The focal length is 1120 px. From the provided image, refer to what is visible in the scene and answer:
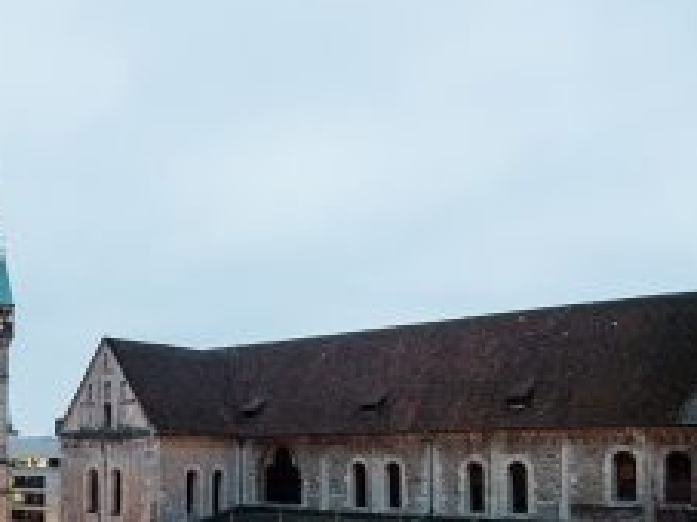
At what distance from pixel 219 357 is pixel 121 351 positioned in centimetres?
758

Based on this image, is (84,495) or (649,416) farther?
(84,495)

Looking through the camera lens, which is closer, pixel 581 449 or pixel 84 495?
pixel 581 449

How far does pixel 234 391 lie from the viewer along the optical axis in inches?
2266

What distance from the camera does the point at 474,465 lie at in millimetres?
46888

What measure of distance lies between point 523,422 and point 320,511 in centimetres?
1173

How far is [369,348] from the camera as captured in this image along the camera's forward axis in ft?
177

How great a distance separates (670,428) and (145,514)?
23.4 meters

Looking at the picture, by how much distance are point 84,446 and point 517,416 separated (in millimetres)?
21723

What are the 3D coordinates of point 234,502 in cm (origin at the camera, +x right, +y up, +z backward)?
(-567, -1197, -5504)

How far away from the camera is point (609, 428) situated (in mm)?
42558

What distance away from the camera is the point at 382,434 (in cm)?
4925

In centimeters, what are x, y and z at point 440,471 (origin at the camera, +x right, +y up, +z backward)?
(365, -876, -4769)

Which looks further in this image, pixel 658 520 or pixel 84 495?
pixel 84 495

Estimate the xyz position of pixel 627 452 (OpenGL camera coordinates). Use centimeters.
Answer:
(983, -696, -4273)

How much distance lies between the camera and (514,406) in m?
45.9

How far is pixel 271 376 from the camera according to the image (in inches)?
2237

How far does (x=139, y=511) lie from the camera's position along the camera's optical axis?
51540 millimetres

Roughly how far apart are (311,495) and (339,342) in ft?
25.7

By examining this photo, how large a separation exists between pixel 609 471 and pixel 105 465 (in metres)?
23.5

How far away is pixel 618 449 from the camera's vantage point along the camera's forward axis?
42839 millimetres
